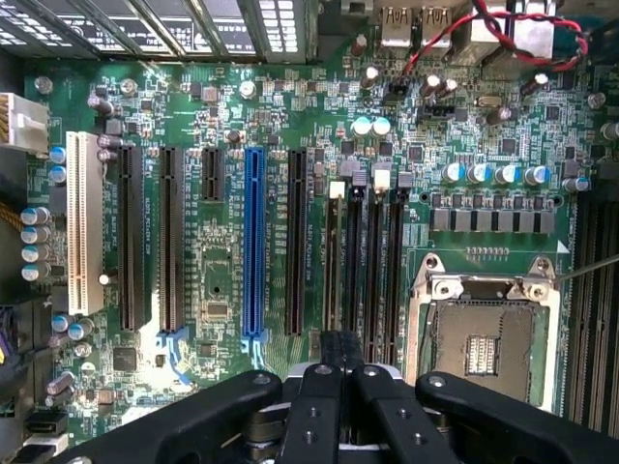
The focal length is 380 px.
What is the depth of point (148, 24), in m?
0.15
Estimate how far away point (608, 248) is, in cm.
18.9
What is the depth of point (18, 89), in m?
0.19
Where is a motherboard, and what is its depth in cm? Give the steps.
Position in the image: (242, 210)
Edge pixels: (28, 249), (575, 214)
Size in pixels = sqrt((575 - 28)^2 + (249 - 214)^2) = 548 px
Physical size ≈ 27.2 cm
Depth = focal length * physical size / size in pixels = 380 * 27.2 / 548 = 18.9 cm
